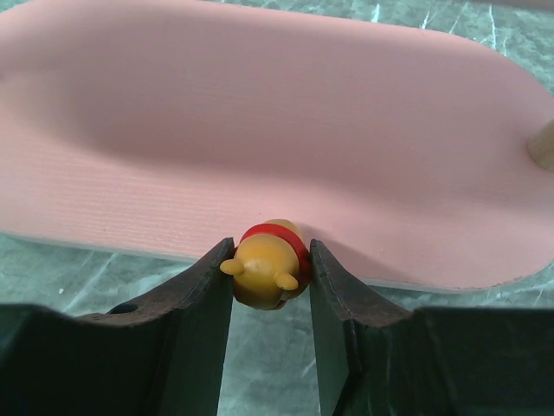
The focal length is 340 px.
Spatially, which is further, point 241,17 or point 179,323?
point 241,17

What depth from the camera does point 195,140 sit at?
7.73 inches

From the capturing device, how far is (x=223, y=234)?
178mm

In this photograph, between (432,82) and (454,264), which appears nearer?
(454,264)

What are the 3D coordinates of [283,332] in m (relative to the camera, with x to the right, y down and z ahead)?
(0.000, 0.070, 0.189)

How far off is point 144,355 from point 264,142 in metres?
0.157

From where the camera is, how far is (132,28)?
22.4 cm

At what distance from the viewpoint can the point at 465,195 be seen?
0.193 meters

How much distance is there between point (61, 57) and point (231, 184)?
14.0 centimetres

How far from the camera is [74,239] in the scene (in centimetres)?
17.4

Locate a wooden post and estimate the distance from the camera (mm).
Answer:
(540, 144), 196 mm

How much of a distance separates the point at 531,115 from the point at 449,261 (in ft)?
0.383

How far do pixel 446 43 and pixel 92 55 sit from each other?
236mm

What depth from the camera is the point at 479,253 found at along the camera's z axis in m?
0.181

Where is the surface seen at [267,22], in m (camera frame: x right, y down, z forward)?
(-0.011, -0.125, 0.231)

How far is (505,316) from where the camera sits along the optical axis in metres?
0.033

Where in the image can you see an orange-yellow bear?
[263,269]

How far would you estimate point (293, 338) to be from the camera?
18.8 cm

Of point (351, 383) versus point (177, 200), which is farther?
point (177, 200)

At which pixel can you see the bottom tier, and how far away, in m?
(277, 130), 0.201 m
